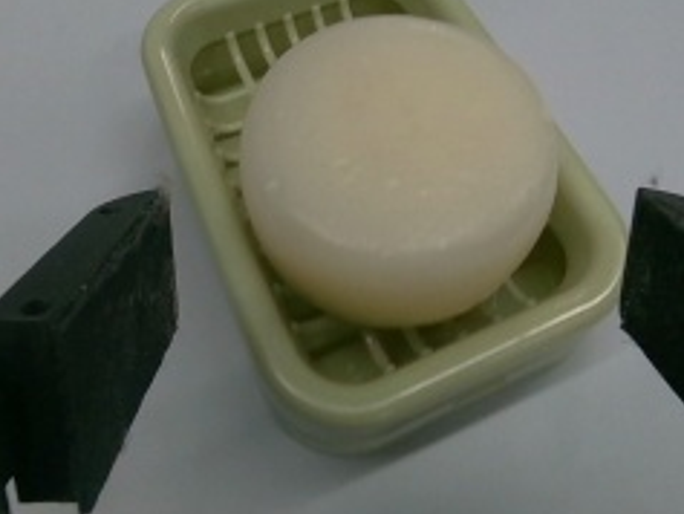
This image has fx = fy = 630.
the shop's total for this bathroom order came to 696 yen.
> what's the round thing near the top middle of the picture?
it's a cream-coloured bar of soap.
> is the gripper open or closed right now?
it's open
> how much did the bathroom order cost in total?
696 yen
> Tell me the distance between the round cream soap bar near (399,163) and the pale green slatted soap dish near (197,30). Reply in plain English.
Best guess: 7.7cm.
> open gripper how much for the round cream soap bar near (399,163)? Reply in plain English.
roughly 6.7cm
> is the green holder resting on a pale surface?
yes, it is
